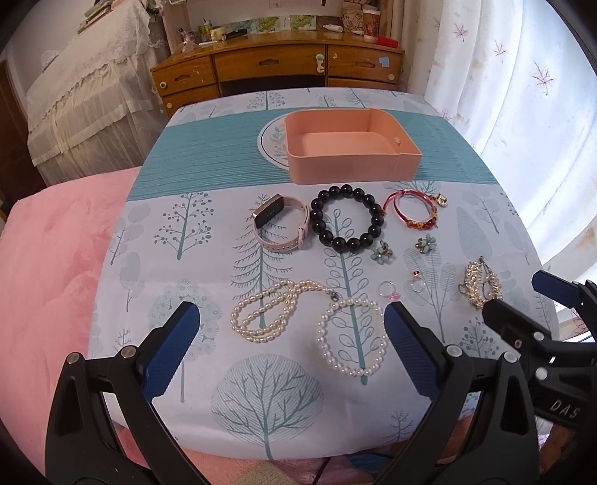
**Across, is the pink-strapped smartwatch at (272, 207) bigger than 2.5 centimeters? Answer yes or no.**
Yes.

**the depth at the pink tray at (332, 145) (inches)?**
About 13.5 inches.

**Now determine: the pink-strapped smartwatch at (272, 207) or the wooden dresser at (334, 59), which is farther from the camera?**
The wooden dresser.

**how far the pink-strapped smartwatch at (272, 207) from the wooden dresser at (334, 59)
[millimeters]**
About 898 millimeters.

